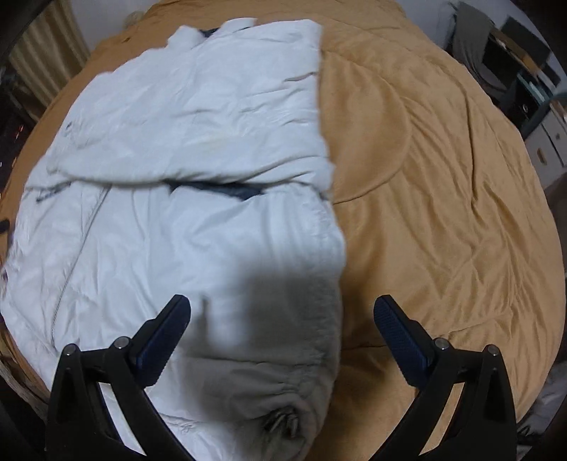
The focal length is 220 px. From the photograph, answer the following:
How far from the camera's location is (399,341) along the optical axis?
73 mm

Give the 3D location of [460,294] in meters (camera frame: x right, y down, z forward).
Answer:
(0.192, 0.064, 0.166)

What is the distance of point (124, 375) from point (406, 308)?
0.669 feet

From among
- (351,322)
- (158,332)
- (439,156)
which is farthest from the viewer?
(439,156)

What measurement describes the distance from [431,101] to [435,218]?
246 millimetres

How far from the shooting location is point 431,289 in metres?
0.17

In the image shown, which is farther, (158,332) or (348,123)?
(348,123)

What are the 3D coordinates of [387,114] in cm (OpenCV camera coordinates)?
(14.6, -16.2, 23.8)

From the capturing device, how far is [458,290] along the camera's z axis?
16.8 centimetres

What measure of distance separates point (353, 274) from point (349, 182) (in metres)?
0.09

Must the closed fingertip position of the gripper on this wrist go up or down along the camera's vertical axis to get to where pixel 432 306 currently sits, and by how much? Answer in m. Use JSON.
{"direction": "down", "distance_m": 0.033}

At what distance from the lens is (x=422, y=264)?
177 millimetres

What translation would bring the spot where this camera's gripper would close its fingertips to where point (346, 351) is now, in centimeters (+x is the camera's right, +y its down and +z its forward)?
(5.3, 6.0, 2.6)

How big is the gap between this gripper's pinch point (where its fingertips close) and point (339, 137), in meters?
0.18

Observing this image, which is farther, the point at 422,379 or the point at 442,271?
the point at 442,271

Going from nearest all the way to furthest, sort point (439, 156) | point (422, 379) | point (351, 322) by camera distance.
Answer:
point (422, 379)
point (351, 322)
point (439, 156)

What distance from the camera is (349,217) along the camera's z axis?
193 millimetres

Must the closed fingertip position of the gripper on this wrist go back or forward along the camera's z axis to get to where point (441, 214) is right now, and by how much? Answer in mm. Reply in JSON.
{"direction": "forward", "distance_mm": 65}

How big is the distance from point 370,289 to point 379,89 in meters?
0.30

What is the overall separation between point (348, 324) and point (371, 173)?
5.92 inches

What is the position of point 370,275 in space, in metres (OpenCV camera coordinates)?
(0.078, 0.035, 0.176)

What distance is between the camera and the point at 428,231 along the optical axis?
0.616 feet

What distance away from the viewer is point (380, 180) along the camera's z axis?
20.5cm

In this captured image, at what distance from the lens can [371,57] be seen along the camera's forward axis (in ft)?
1.02

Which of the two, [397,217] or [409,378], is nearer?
[409,378]

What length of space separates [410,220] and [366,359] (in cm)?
13.9

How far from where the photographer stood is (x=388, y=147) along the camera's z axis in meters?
0.22
